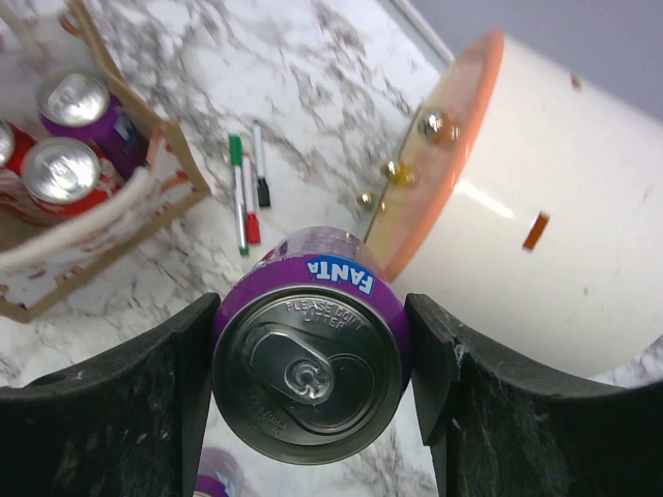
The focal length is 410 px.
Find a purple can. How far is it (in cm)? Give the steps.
Position in the image: (312, 364)
Endpoints: (255, 266), (365, 446)
Apparent size = sqrt((365 - 255)**2 + (446 - 266)**2) = 211 px
Real size ~ 6.3 cm
Distance from the camera = focal length * real size / apparent size = 410 * 6.3 / 211 = 12.2 cm
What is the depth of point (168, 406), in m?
0.093
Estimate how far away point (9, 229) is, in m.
0.395
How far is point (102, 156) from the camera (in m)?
0.338
